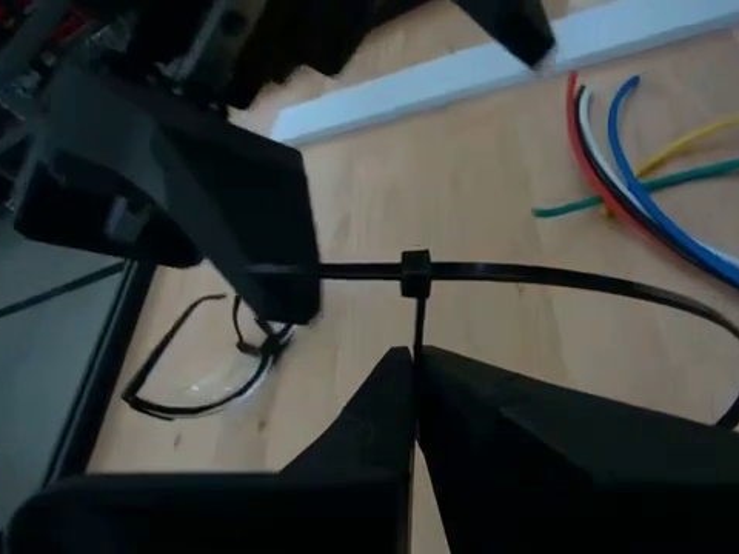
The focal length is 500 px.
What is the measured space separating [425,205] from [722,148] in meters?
0.169

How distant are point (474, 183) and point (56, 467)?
0.358 meters

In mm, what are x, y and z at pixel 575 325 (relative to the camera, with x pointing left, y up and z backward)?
(-101, -24, -243)

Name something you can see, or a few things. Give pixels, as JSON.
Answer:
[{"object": "black zip tie", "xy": [571, 285]}]

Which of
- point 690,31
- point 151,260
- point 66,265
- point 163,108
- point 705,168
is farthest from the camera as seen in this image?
point 66,265

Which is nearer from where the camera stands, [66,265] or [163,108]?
[163,108]

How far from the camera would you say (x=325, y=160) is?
1.402 feet

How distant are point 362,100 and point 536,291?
0.257 metres

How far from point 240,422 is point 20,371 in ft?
7.702

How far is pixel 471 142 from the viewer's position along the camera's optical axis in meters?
0.350

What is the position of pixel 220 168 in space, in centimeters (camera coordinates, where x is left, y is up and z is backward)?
(2.8, 2.0, -9.3)

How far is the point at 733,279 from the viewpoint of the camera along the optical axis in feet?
0.690

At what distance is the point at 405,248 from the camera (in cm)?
32.6

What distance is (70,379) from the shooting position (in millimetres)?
1924

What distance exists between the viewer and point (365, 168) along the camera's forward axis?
0.394 meters

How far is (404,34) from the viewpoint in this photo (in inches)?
18.69

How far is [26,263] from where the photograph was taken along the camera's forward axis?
276.1cm

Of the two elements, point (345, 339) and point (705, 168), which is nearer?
point (705, 168)
